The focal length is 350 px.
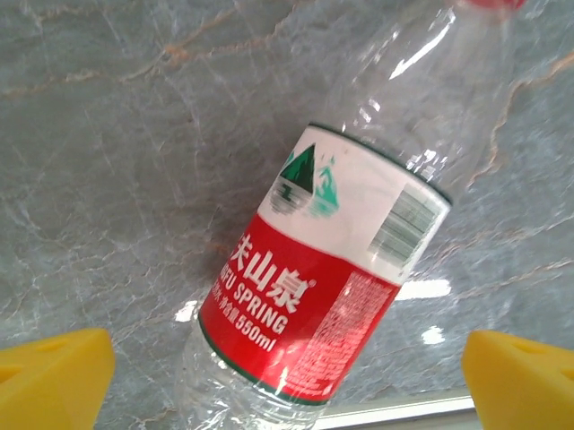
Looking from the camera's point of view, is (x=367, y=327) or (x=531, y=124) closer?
(x=367, y=327)

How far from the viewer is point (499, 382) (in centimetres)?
7.9

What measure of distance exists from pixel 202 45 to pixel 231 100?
2.7 cm

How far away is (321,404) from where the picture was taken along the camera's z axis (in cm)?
13.2

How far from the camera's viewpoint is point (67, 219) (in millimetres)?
159

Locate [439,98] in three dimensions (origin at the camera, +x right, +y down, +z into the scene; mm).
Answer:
(78, -58, 174)

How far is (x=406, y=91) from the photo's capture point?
172 mm

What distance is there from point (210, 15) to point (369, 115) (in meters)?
0.084

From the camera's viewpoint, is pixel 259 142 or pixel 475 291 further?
pixel 475 291

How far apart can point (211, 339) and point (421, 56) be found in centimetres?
15.9

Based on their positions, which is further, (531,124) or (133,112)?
(531,124)

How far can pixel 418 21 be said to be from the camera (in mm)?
168

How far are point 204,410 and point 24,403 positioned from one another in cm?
8.1

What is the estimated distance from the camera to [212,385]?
0.129 metres

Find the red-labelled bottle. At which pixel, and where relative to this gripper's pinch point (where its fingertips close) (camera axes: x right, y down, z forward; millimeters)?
(309, 305), offset (8, -4, 26)

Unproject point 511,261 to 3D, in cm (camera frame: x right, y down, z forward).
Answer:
(12.6, 2.5, 19.2)

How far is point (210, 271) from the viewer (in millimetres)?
172

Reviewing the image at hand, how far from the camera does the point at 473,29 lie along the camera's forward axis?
172 millimetres
